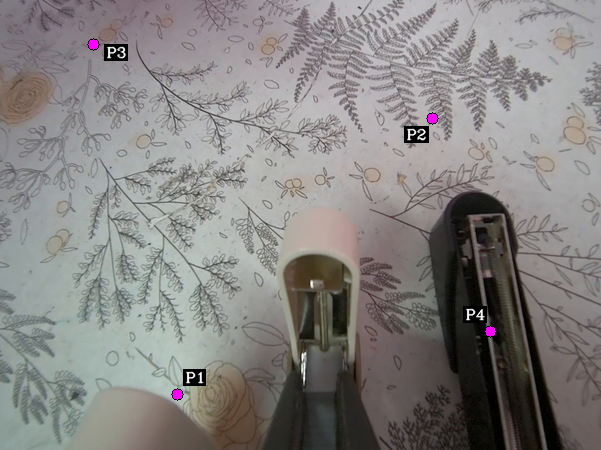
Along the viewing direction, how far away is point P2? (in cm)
approx. 15.6 centimetres
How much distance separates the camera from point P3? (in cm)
approx. 21.1 centimetres
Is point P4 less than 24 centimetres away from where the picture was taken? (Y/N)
Y
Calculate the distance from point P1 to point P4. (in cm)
approx. 13.1 centimetres
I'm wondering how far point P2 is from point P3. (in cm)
approx. 23.1 centimetres
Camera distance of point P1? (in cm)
approx. 13.2 centimetres
